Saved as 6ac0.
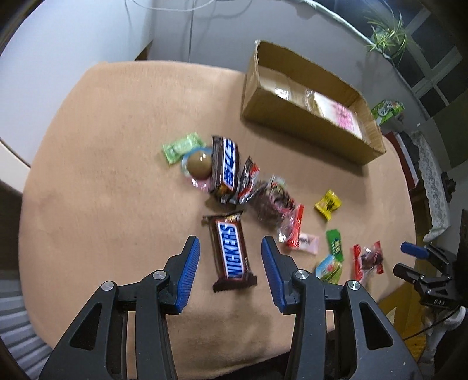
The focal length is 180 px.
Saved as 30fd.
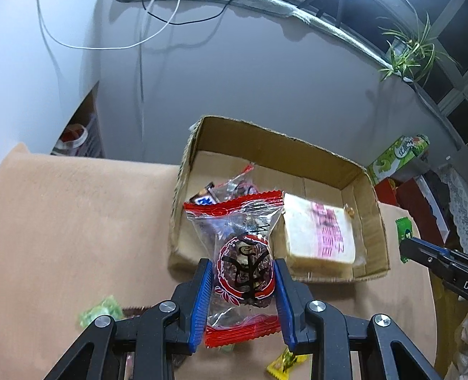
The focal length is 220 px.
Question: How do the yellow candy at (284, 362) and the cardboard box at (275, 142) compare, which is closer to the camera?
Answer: yellow candy

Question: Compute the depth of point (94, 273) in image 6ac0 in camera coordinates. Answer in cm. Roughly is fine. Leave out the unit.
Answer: 12

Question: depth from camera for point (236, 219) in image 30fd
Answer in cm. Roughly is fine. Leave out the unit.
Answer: 12

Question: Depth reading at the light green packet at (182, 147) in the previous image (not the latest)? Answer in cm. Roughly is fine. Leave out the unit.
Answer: 19

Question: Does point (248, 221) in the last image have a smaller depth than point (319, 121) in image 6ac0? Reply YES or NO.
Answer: YES

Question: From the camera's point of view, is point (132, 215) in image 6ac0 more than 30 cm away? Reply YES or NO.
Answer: NO

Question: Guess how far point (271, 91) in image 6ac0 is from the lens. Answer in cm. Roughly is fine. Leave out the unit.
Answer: 17

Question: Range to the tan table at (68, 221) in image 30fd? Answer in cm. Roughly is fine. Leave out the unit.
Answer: 19

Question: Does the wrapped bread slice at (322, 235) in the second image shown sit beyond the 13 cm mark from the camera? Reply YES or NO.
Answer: YES

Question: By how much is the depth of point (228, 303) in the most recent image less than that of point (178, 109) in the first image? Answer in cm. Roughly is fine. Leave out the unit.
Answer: 10

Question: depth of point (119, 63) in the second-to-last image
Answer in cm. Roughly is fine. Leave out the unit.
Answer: 21

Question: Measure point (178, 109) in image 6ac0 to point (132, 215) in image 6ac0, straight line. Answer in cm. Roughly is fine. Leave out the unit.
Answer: 14

